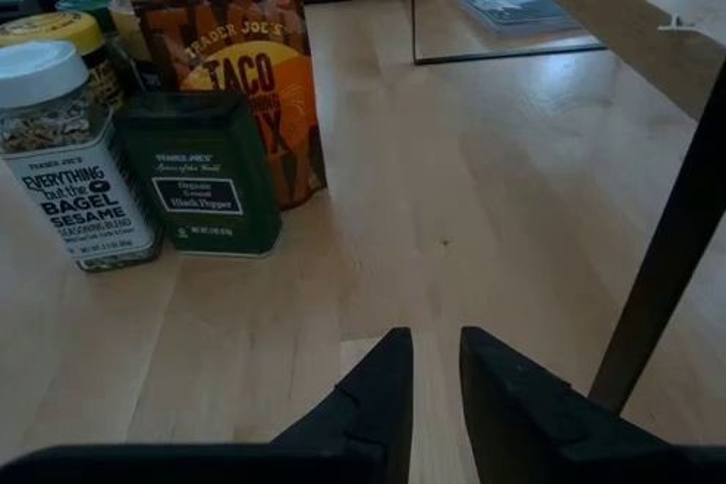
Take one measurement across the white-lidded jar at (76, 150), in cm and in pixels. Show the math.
True size ≈ 4.6 cm
Edge pixels: (20, 179), (112, 133)
Size in pixels = √((112 - 20)² + (179 - 133)²) = 103 px
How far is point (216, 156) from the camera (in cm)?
21.9
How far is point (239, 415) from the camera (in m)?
0.195
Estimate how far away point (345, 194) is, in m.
0.303
